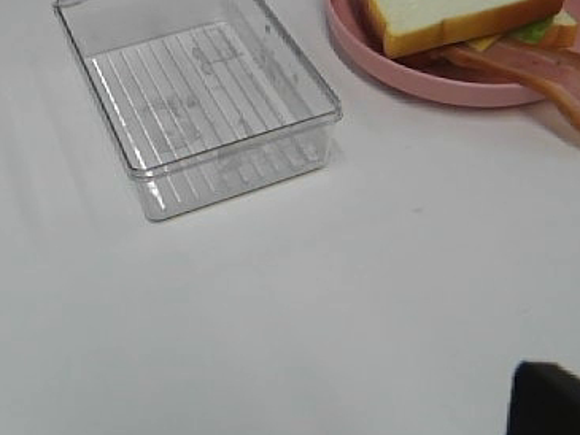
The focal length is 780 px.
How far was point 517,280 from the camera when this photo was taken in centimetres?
44.5

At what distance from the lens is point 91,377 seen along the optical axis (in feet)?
1.30

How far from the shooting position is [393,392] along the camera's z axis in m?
0.40

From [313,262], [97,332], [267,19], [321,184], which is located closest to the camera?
[97,332]

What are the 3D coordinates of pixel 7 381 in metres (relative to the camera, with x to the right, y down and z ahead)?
(-0.145, 0.084, 0.394)

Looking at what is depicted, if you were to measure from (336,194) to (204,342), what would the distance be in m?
0.13

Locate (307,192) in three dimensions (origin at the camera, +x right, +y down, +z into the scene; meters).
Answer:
(0.011, -0.015, 0.485)

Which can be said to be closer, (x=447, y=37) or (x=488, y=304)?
(x=488, y=304)

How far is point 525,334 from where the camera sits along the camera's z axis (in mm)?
422

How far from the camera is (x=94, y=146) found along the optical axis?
50.8 centimetres

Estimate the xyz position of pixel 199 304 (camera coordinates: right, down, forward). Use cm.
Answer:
(-5.0, 4.8, 42.9)

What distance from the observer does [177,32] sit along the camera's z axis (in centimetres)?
58.9

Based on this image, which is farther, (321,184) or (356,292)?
(321,184)

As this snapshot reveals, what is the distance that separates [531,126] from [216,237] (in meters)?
0.22

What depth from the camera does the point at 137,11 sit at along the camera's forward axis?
0.57 m

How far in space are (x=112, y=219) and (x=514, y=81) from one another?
0.27 metres

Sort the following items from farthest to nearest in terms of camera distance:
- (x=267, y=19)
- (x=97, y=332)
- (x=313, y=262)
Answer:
1. (x=267, y=19)
2. (x=313, y=262)
3. (x=97, y=332)

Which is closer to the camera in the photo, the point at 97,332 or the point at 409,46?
the point at 97,332

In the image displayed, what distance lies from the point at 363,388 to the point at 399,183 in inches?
5.76

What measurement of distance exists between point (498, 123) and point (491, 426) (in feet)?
0.72

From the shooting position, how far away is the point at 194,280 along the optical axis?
17.30 inches

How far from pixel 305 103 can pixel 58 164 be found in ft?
0.54

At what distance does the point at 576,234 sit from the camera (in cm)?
46.8
